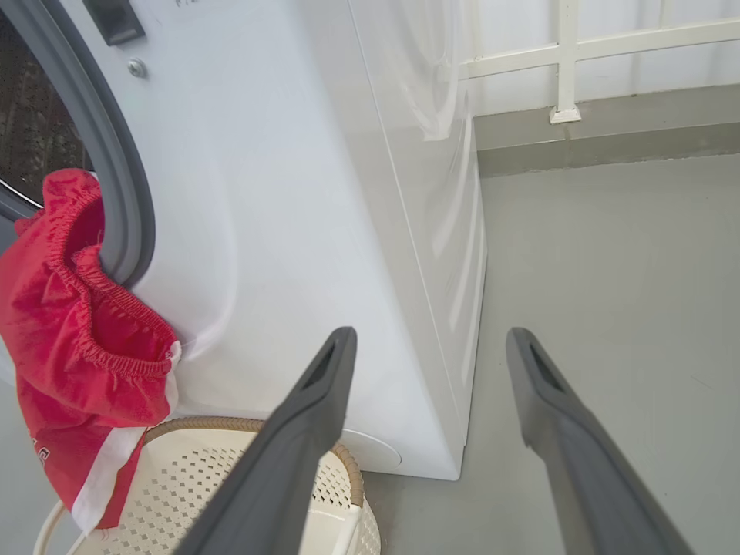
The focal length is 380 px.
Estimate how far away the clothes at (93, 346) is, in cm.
28.9
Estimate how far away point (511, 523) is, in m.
0.38
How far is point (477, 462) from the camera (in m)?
0.43
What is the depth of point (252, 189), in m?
0.19
